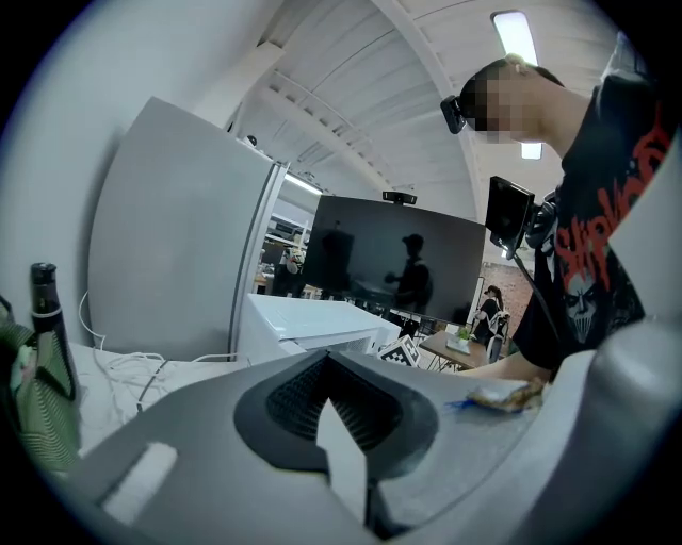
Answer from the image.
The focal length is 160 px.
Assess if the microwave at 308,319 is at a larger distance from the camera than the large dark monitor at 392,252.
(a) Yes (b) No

b

